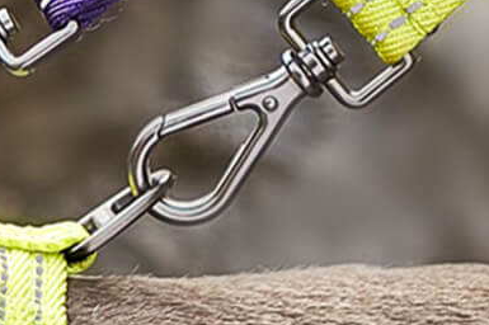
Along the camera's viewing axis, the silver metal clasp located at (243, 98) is 42.5 centimetres out.
